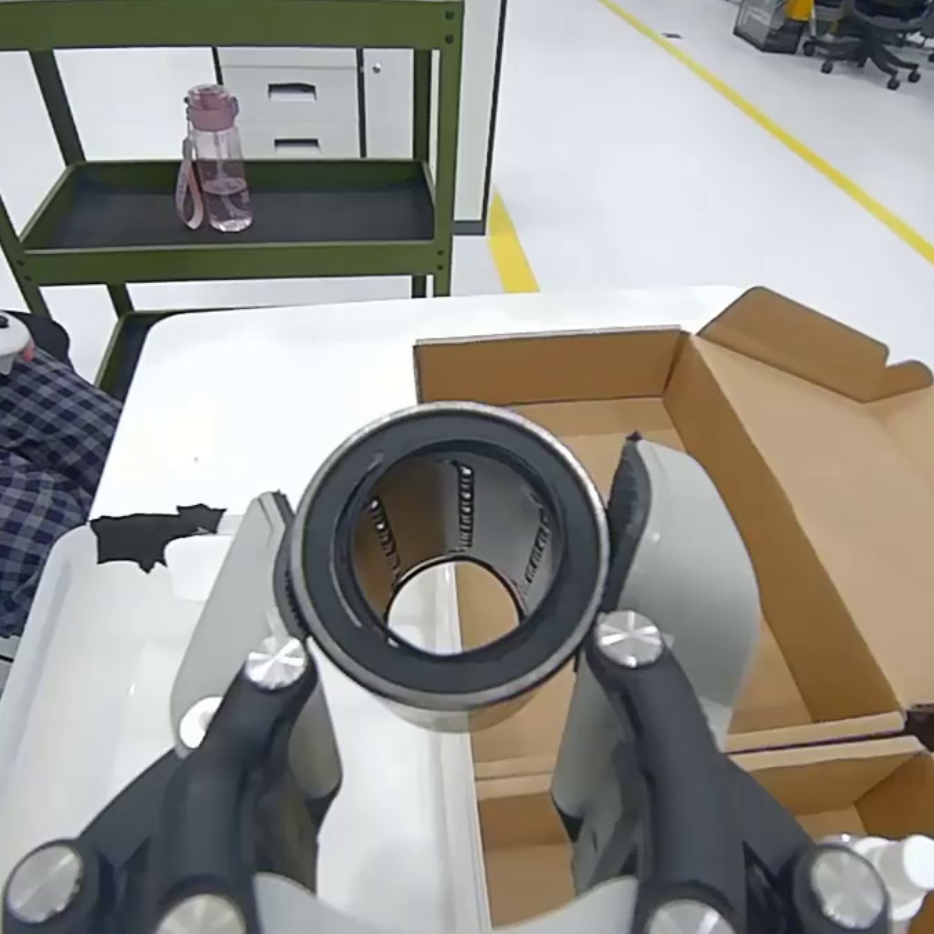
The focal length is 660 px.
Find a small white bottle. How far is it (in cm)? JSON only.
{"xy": [905, 861], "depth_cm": 19.3}
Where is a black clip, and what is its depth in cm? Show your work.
Location: (146, 531)
Edge pixels: (97, 548), (215, 533)
Apparent span = sqrt((215 - 97)**2 + (548 - 533)**2) = 119 px
Real span ~ 6.2 cm
Depth = focal length * real span / apparent span = 660 * 6.2 / 119 = 34.4 cm
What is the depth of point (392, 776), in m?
0.350
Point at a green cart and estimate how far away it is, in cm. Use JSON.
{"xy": [167, 22], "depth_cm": 74.8}
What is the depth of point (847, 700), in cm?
33.5
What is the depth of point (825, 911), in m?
0.065
